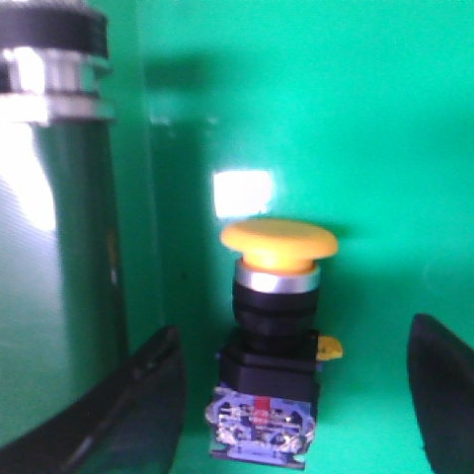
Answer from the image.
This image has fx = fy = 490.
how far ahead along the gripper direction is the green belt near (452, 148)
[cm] 8 cm
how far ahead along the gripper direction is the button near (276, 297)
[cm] 3 cm
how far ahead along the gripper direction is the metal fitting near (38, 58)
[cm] 2 cm
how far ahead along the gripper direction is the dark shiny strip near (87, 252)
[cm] 1 cm
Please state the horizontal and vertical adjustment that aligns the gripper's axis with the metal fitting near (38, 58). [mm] 60 mm to the left; 67 mm up
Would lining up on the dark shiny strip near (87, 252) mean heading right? nope
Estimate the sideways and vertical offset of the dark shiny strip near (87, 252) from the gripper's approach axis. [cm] 5 cm to the left; 2 cm up
